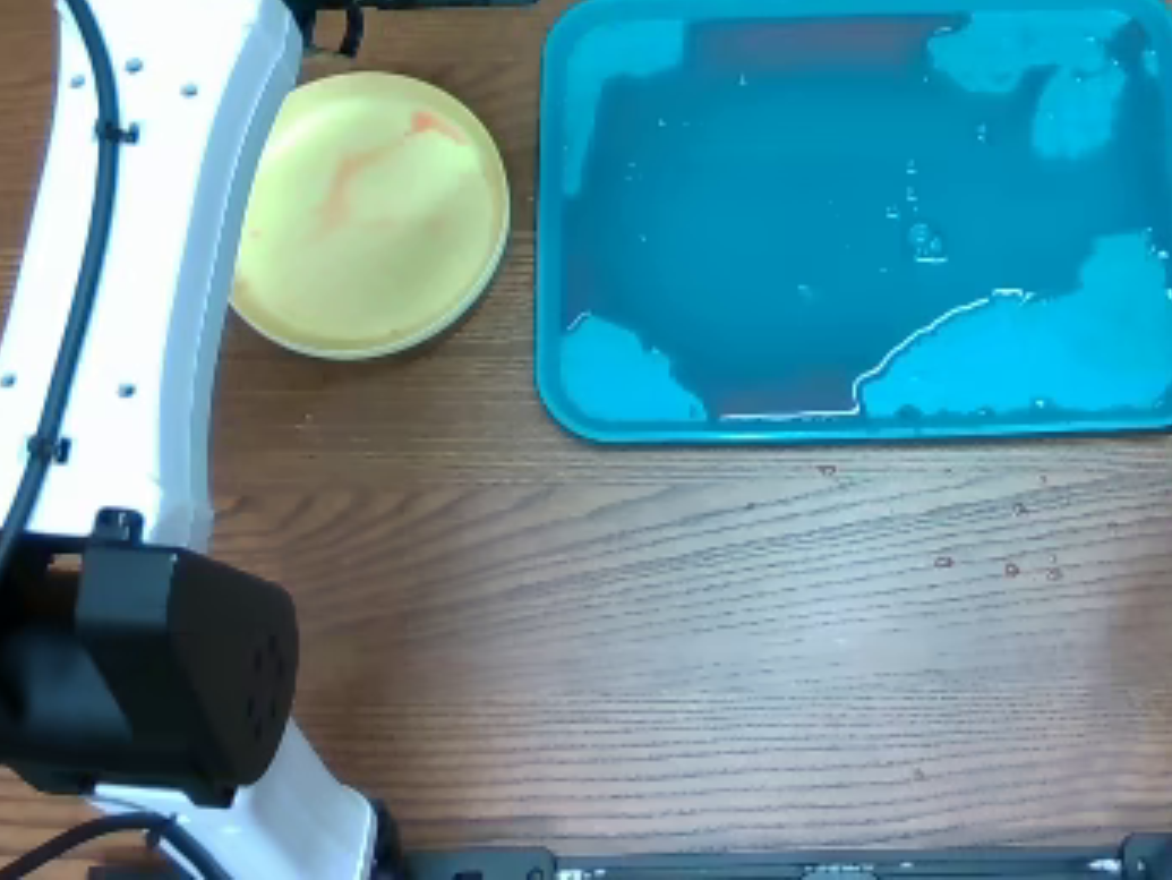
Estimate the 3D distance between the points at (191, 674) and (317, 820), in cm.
23.2
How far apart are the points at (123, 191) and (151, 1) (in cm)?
6.3
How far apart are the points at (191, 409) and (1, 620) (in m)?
0.090
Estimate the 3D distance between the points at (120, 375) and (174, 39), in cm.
10.5
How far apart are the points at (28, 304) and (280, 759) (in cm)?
22.4
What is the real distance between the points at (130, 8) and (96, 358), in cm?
11.1
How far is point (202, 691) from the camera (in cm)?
44.1
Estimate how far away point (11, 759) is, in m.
0.477
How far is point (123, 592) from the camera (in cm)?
41.4
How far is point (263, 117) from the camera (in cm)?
50.4
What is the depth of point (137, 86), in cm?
46.6
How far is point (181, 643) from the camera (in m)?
0.424
